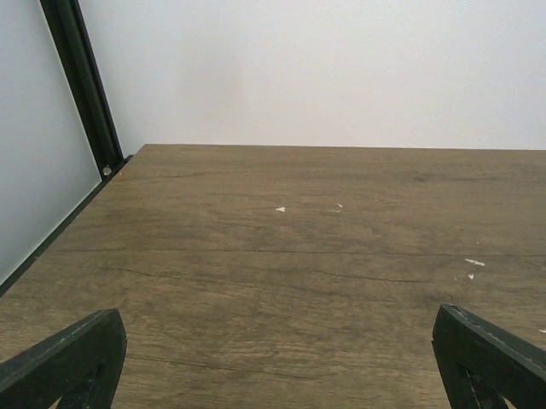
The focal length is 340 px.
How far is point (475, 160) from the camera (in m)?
0.45
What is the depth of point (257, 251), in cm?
30.2
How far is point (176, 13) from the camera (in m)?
0.40
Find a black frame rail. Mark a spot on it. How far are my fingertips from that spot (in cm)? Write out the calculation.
Where the fingertips would meet: pixel (278, 329), depth ≈ 9.5 cm
Black frame rail: pixel (90, 101), depth ≈ 44.4 cm
Forward = object depth − fingertip depth = 44.4 − 9.5 = 34.9 cm
Right of the fingertips ≈ -25.1 cm
Down from the fingertips ≈ -17.7 cm
Distance = √(forward² + right² + down²) = √(34.9² + (-25.1)² + (-17.7)²) = 46.5 cm
